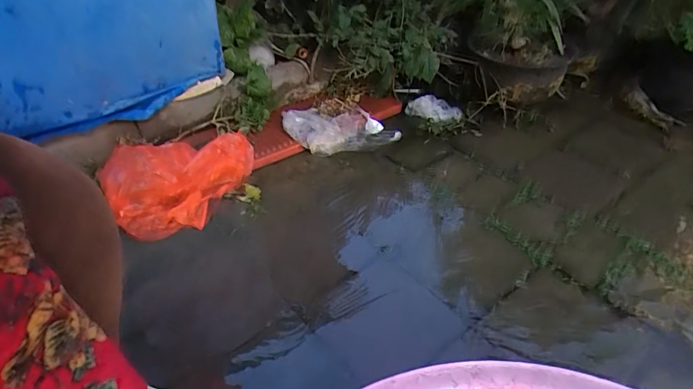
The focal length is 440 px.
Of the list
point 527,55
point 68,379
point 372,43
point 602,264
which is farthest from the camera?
point 527,55

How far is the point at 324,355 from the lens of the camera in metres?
0.658

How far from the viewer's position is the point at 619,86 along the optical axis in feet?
4.266

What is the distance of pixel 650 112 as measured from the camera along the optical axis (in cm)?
121.4

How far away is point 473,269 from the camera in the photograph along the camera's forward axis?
2.652ft

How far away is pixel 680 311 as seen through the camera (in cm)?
70.6

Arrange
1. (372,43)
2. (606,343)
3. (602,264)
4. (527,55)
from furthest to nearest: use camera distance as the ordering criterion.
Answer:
(527,55) → (372,43) → (602,264) → (606,343)

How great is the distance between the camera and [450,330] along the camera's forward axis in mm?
695

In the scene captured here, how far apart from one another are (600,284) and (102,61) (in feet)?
3.643

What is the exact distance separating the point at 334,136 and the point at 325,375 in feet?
2.082

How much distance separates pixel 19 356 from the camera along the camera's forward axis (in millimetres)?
189

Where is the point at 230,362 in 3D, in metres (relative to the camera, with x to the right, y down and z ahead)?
(-0.174, 0.253, 0.652)

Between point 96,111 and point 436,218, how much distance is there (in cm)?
79.6

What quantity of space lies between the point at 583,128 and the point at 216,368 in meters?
1.051

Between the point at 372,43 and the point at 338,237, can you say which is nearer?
the point at 338,237

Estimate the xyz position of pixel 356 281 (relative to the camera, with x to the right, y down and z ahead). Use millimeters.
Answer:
(18, 158, 787)

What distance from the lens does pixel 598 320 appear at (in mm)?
701

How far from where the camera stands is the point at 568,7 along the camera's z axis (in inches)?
46.82

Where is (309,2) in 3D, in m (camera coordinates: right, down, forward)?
(-0.094, -0.481, 1.086)

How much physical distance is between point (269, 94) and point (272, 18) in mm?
302

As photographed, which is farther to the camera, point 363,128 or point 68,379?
point 363,128

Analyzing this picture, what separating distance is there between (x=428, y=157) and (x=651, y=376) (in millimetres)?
601

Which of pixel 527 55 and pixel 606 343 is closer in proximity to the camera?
pixel 606 343
